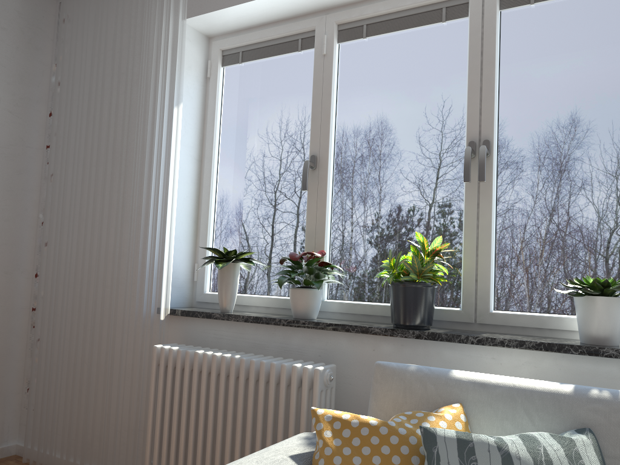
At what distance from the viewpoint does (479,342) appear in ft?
6.24

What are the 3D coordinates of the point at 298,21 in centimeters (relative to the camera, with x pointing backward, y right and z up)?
(-272, -6, 112)

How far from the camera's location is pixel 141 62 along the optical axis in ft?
9.28

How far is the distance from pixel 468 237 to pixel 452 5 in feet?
3.37

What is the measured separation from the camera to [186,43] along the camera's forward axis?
287 centimetres

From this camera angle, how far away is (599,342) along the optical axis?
1.77 meters

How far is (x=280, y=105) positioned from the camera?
2.78 meters

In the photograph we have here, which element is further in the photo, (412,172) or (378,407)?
(412,172)

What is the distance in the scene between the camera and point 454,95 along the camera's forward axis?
7.63 feet

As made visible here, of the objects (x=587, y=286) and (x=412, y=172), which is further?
(x=412, y=172)

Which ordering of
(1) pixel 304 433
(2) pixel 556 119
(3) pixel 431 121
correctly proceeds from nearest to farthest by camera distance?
1. (1) pixel 304 433
2. (2) pixel 556 119
3. (3) pixel 431 121

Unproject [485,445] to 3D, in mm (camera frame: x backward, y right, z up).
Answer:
(-1304, 426, -494)

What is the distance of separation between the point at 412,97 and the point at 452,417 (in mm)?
1460

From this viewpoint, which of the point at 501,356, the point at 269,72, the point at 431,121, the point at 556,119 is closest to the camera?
the point at 501,356

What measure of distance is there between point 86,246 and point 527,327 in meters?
2.25

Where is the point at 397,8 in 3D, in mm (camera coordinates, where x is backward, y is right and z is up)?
(-2457, 400, 1069)

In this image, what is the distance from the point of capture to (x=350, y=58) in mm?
2599

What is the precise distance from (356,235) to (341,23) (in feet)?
3.43

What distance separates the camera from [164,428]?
7.70ft

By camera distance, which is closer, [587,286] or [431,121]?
[587,286]

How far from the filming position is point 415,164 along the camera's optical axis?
93.9 inches

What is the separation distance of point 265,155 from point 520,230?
1321 mm

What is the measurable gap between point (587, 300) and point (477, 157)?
2.39 feet
